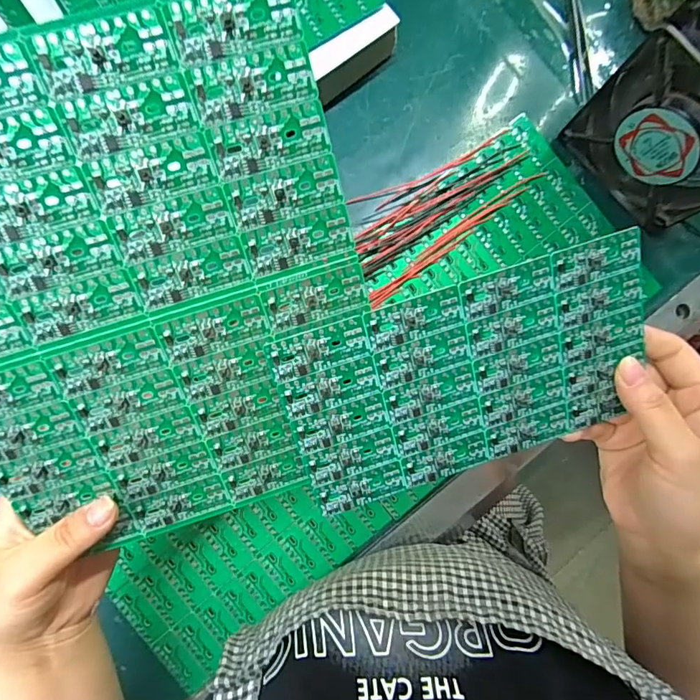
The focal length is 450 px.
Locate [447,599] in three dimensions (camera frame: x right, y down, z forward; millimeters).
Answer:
(54, 139, 243)

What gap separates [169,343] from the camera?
7.95 inches

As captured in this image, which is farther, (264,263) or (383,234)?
(383,234)

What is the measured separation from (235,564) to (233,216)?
26.6 cm

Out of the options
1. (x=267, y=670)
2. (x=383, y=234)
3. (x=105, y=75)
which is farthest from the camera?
(x=383, y=234)

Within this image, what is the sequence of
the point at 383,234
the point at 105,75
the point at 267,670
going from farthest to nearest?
the point at 383,234
the point at 267,670
the point at 105,75

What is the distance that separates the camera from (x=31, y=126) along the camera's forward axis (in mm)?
169

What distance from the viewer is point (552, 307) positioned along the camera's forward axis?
230 millimetres

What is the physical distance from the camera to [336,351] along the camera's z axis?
0.702 feet

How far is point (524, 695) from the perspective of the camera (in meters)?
0.206

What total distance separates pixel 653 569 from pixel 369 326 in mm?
220

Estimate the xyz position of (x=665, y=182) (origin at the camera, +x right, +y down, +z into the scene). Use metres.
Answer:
(0.240, -0.126, 0.360)

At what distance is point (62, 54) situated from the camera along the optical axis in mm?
165

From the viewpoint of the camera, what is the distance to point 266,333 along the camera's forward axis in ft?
0.690

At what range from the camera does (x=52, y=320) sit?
18.9cm

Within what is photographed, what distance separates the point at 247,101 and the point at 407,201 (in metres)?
0.221

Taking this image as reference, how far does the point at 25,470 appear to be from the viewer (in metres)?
0.205

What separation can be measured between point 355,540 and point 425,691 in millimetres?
138

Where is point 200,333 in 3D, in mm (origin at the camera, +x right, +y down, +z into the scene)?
(-68, -7, 204)

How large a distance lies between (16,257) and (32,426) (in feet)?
0.245

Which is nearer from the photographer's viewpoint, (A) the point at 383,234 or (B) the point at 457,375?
(B) the point at 457,375

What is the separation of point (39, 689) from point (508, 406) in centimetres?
29.8

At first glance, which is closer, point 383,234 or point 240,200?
point 240,200
